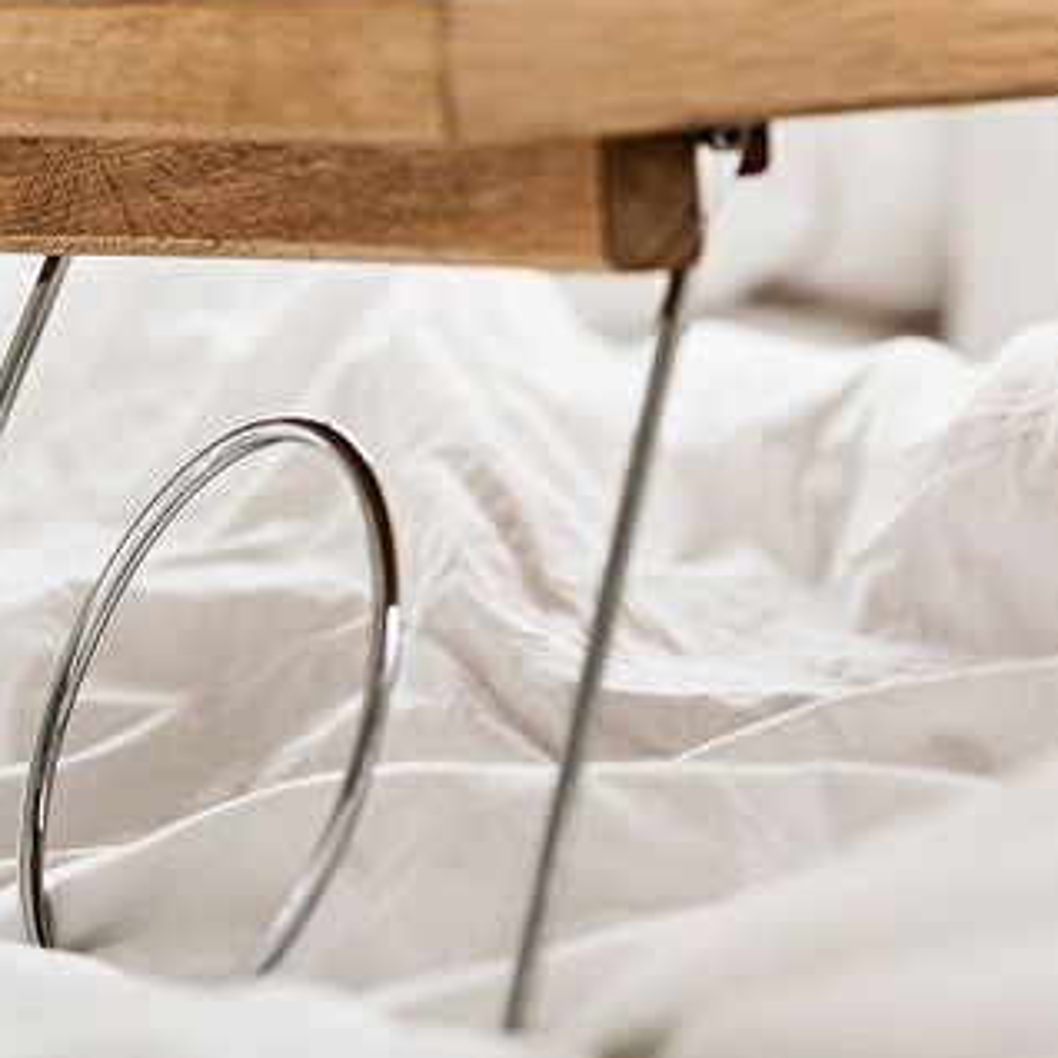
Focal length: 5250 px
Estimate the distance between the camera and the metal folding leg at pixel 593,657. Report lengths in mm. 1126
